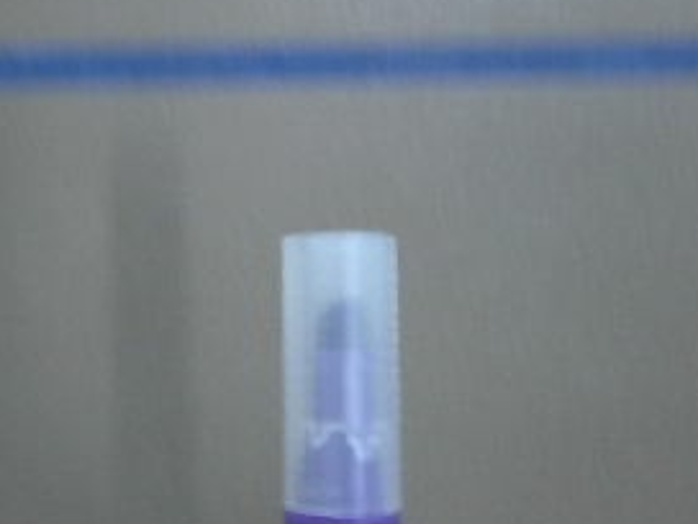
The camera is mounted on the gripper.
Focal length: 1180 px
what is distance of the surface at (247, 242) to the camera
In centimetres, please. 28.1 cm
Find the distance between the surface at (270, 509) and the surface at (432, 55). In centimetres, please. 11.9 cm
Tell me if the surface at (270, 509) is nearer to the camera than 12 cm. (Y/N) N
